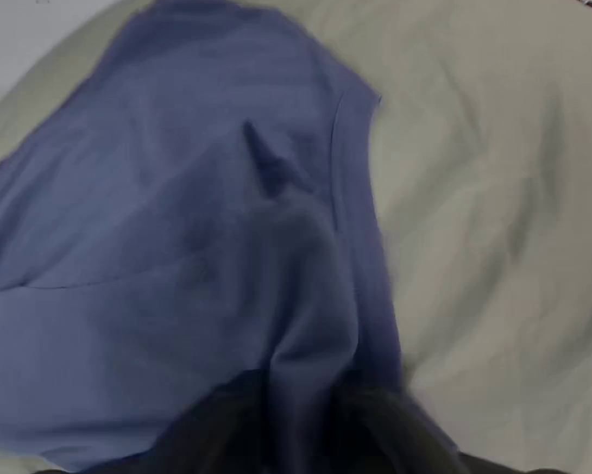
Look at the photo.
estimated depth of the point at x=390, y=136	0.149 meters.
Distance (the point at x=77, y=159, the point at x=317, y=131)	0.198 meters.
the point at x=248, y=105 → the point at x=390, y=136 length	0.089 meters.
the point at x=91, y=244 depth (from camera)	0.162 meters.
